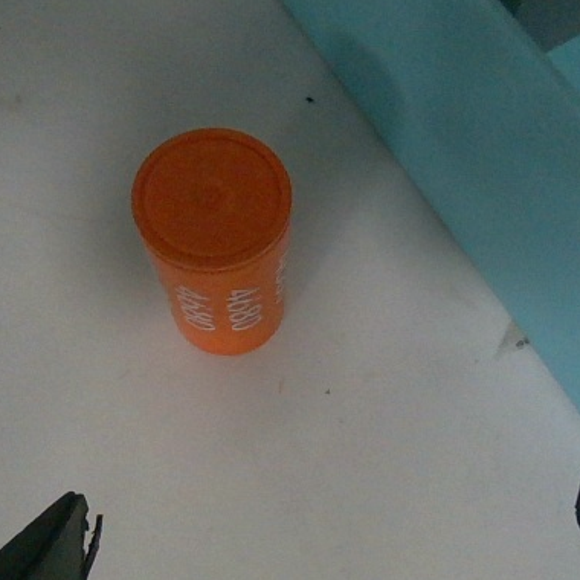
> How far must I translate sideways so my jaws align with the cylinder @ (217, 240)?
Left 2.0 cm
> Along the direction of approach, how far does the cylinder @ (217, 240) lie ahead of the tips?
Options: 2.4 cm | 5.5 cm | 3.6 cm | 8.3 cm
8.3 cm
